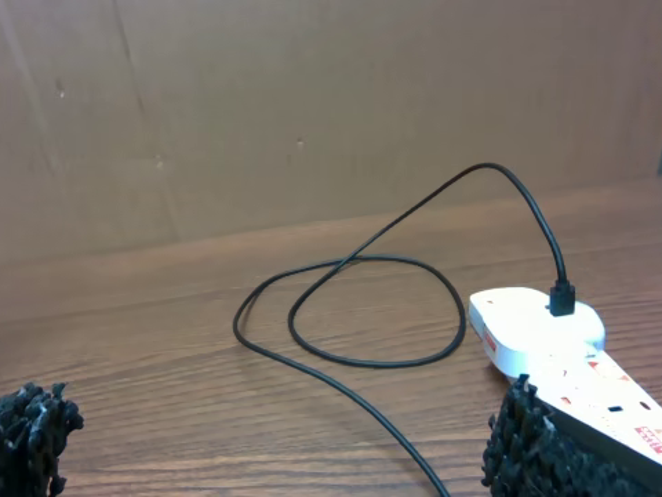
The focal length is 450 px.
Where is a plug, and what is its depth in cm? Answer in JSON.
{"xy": [563, 291], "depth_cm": 28.4}
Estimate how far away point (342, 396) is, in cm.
33.5
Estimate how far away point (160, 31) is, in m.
0.54
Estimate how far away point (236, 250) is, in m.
0.59
